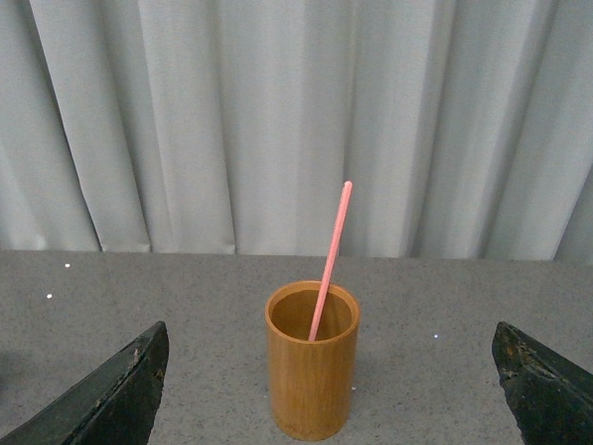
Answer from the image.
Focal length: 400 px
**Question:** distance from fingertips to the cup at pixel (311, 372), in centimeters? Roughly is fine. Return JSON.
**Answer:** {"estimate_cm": 24}

